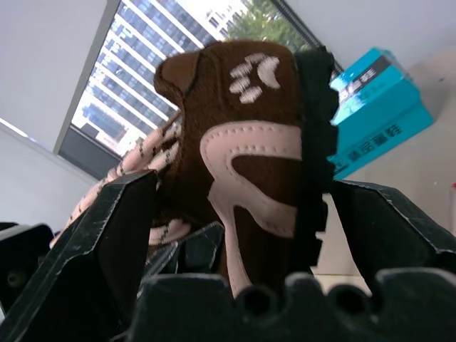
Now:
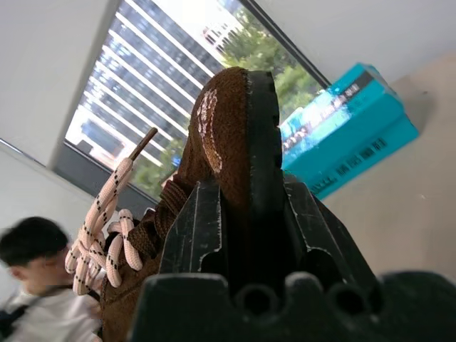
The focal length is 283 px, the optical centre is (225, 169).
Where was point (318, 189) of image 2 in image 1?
hidden
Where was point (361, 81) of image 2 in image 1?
[377, 66]
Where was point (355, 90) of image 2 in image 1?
[370, 76]
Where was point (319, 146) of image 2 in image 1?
hidden
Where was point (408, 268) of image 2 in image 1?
hidden
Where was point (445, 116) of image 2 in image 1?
out of view
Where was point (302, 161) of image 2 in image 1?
hidden
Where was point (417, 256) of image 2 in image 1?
hidden
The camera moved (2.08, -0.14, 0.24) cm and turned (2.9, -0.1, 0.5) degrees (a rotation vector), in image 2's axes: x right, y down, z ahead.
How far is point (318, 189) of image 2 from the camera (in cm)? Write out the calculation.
Same point in image 1: hidden, so can't triangulate
Estimated depth ~ 45.7 cm
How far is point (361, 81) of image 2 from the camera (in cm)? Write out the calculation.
Same point in image 1: (377, 66)
Lens distortion: small
Corrected for the turn = (377, 66) rotated by (-2.9, 0.1, -0.5) degrees = (374, 81)
Parallax in x = 374 - 361 = 13 px
Pixels from centre = 374 - 225 = 149 px
Depth = (focal length * move right - pixels from centre * move ahead) / parallax = (283 * 2.08 - 149 * 0.24) / 13 = (588.64 - 35.76) / 13 = 552.88 / 13 = 42.5 cm
